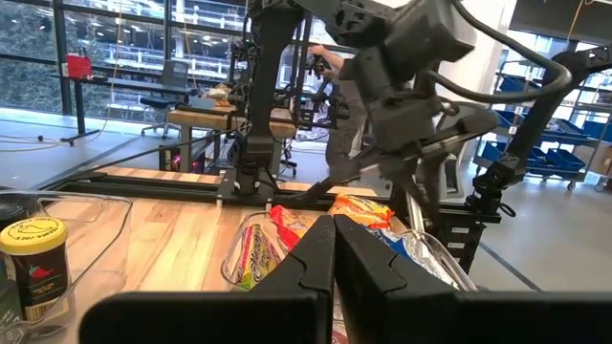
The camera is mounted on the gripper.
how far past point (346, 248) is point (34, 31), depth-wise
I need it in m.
roughly 3.76m

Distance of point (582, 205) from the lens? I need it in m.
roughly 3.94m

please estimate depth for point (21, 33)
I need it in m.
roughly 3.84m

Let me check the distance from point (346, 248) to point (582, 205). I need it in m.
roughly 5.24m

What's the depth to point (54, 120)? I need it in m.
roughly 4.16m

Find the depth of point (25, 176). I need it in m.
roughly 2.65m

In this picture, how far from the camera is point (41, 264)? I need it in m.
roughly 0.29m

